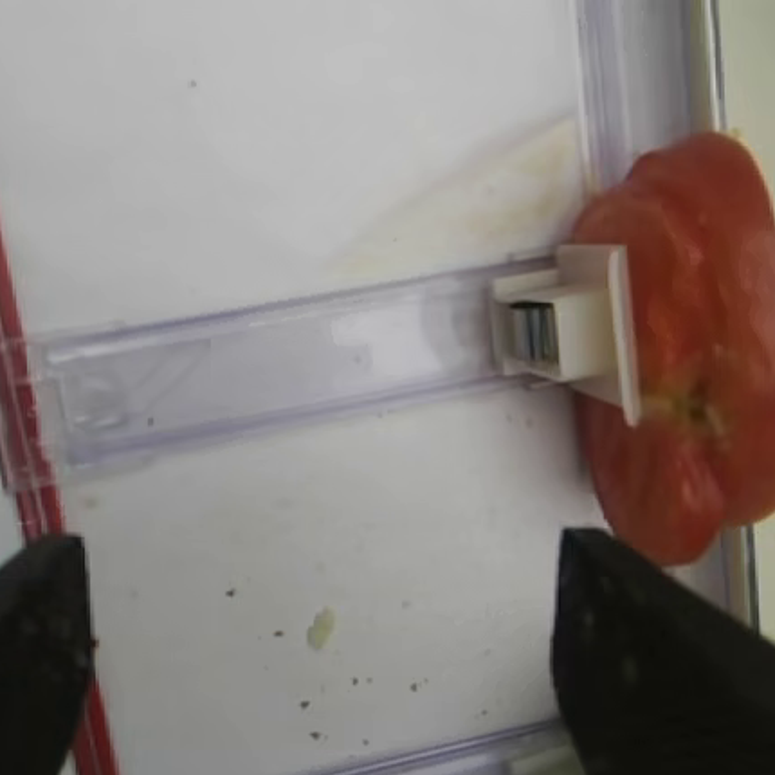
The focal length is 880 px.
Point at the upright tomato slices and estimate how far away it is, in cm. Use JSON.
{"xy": [694, 352], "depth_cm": 19.1}
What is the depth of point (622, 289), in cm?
19.7
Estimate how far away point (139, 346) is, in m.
0.232
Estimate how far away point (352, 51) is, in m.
0.227
